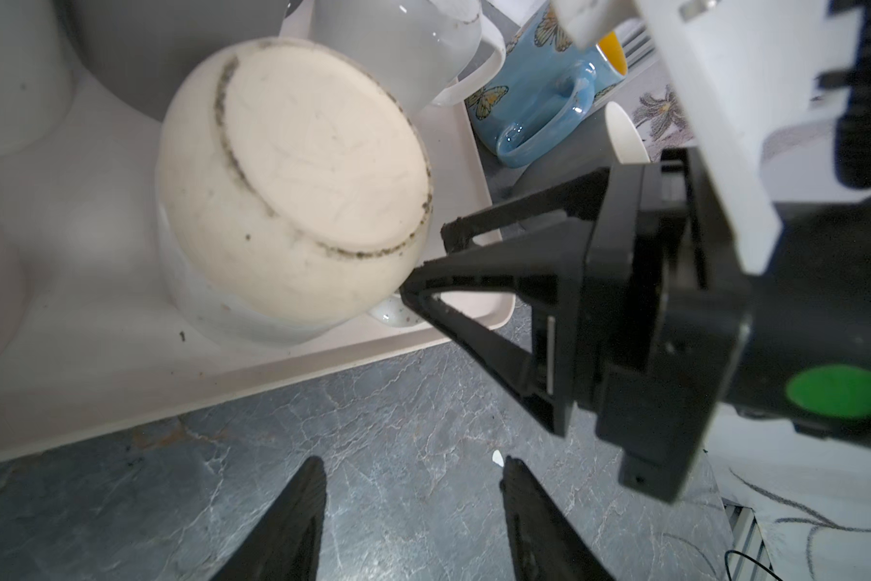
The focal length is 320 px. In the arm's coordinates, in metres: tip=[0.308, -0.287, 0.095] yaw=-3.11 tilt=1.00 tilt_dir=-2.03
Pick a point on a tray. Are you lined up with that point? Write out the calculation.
Tray: pixel (98, 368)
Where the gripper would land if lowered vertically: (309, 454)
Gap right in the image ≈ -0.085 m
Gap up in the image ≈ 0.032 m
Image right, in the arm's axes = (cos(yaw), sin(yaw)) = (cos(-3.11), sin(-3.11)) = (-1.000, -0.032)
Image up, in the arm's axes = (-sin(yaw), cos(yaw)) = (0.032, -1.000)
Move = gap right · image right + gap up · image up = -0.085 · (-1.000, -0.032) + 0.032 · (0.032, -1.000) = (0.086, -0.029) m
Target = tip + move = (0.308, -0.287) + (0.086, -0.029) = (0.394, -0.316) m
Distance to move = √(0.086² + (-0.029)²) = 0.091 m
Lined up (within 0.02 m)? 0.091 ≥ 0.02, so no
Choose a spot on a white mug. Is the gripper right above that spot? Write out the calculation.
White mug: pixel (414, 41)
Where the gripper would land if lowered vertically: (309, 454)
Gap right in the image ≈ 0.004 m
Gap up in the image ≈ 0.181 m
Image right, in the arm's axes = (cos(yaw), sin(yaw)) = (cos(-3.11), sin(-3.11)) = (-1.000, -0.032)
Image up, in the arm's axes = (-sin(yaw), cos(yaw)) = (0.032, -1.000)
Move = gap right · image right + gap up · image up = 0.004 · (-1.000, -0.032) + 0.181 · (0.032, -1.000) = (0.002, -0.181) m
Target = tip + move = (0.308, -0.287) + (0.002, -0.181) = (0.310, -0.468) m
Distance to move = √(0.002² + (-0.181)²) = 0.181 m
Lined up (within 0.02 m)? 0.181 ≥ 0.02, so no
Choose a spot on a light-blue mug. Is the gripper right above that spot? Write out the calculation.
Light-blue mug: pixel (533, 103)
Where the gripper would land if lowered vertically: (309, 454)
Gap right in the image ≈ 0.138 m
Gap up in the image ≈ 0.245 m
Image right, in the arm's axes = (cos(yaw), sin(yaw)) = (cos(-3.11), sin(-3.11)) = (-1.000, -0.032)
Image up, in the arm's axes = (-sin(yaw), cos(yaw)) = (0.032, -1.000)
Move = gap right · image right + gap up · image up = 0.138 · (-1.000, -0.032) + 0.245 · (0.032, -1.000) = (-0.130, -0.249) m
Target = tip + move = (0.308, -0.287) + (-0.130, -0.249) = (0.178, -0.536) m
Distance to move = √((-0.130)² + (-0.249)²) = 0.281 m
Lined up (within 0.02 m)? 0.281 ≥ 0.02, so no
